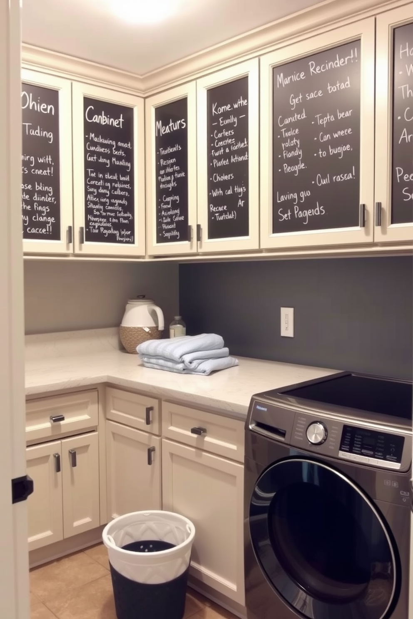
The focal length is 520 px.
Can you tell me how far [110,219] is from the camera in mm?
2449

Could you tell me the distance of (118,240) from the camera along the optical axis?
2.48m

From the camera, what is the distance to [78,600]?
6.54 ft

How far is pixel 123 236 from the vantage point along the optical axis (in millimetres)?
2506

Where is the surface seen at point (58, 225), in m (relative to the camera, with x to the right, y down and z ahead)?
(-0.66, -0.37, 2.31)

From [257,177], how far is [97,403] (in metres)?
1.19

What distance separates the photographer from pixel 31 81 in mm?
2195

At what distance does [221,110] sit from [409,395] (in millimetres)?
1367

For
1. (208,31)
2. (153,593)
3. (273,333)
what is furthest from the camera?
(273,333)

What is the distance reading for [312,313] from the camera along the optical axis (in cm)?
228

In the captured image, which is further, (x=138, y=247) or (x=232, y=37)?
(x=138, y=247)

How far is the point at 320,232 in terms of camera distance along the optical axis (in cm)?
187

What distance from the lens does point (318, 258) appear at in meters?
2.16

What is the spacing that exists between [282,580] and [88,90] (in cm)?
211

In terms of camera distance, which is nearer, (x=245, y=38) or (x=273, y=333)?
(x=245, y=38)

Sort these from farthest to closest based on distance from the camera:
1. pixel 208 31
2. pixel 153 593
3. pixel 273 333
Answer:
1. pixel 273 333
2. pixel 208 31
3. pixel 153 593

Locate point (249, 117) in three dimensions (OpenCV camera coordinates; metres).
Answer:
(0.17, -0.77, 2.08)

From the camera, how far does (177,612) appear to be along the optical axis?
1796 mm

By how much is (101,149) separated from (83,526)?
5.56 ft

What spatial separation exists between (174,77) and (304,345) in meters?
1.35

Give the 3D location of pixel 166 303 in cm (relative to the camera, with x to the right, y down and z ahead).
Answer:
(-23, -4, 300)

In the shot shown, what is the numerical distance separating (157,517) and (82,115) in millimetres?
1746
